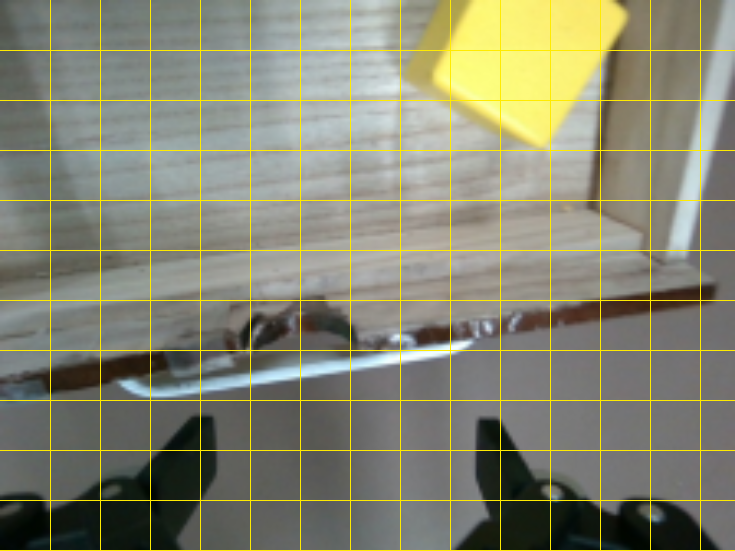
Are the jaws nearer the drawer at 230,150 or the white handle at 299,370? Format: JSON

{"estimate": "white handle"}

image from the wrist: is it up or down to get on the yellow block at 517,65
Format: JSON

{"estimate": "up"}

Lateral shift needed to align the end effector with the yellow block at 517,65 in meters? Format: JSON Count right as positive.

{"right_m": 0.058}

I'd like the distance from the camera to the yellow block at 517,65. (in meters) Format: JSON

{"estimate_m": 0.143}

